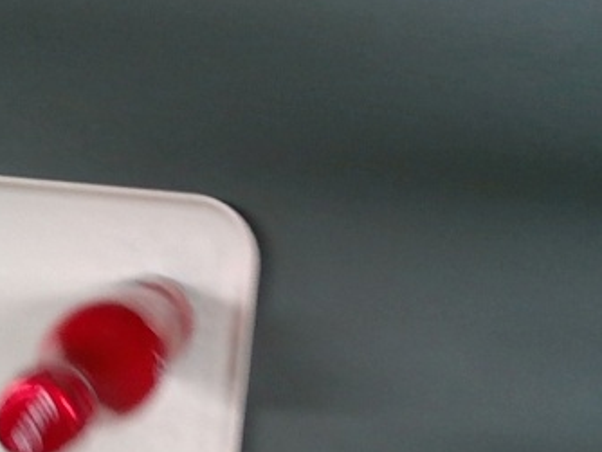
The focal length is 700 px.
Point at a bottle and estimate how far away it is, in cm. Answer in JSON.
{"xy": [103, 355], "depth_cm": 26.2}
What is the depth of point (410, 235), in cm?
37.9
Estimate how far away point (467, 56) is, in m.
0.368
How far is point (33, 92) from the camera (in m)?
0.383
